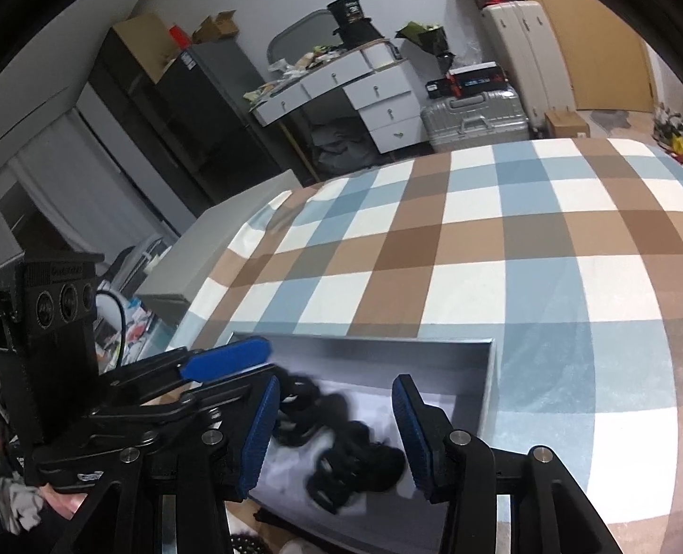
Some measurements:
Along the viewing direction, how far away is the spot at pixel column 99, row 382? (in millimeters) Somewhere near 126 mm.
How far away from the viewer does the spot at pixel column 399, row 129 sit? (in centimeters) Close to 145.9 cm.
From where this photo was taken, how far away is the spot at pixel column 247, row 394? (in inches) Maybe 4.5 in.
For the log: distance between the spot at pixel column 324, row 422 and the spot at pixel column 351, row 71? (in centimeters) Straight line: 160.5 cm.
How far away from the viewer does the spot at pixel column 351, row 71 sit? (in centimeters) About 125.6 cm.
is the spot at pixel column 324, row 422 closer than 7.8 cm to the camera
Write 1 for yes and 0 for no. 0
